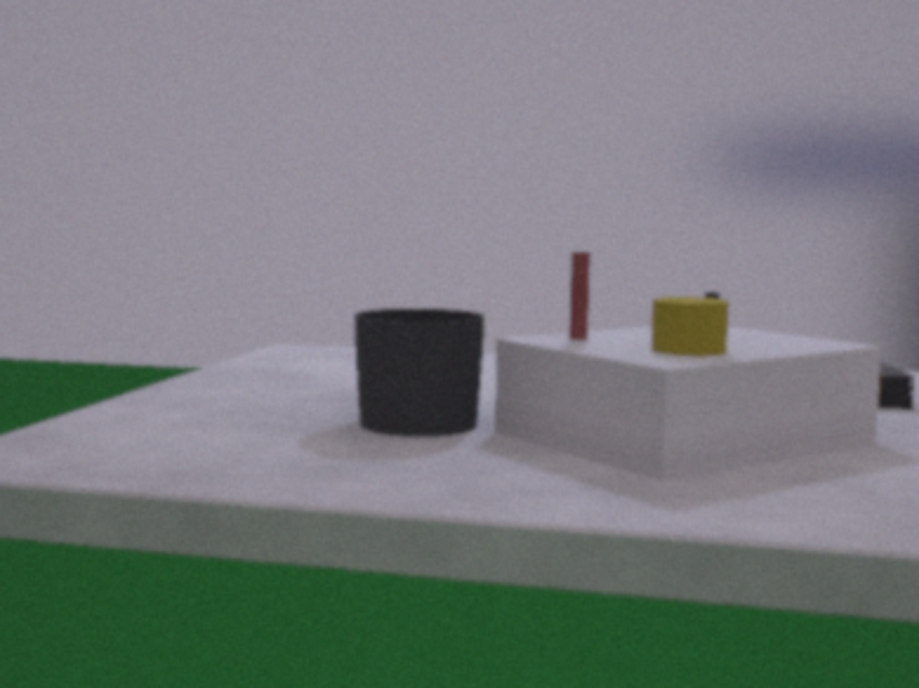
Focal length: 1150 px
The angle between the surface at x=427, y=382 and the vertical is 3°.
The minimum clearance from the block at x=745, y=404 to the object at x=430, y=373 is 1.1 cm.
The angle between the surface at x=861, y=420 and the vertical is 0°.
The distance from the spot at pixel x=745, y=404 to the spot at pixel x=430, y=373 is 18.3 cm.
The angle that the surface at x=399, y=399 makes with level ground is 86°.
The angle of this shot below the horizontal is 7°.
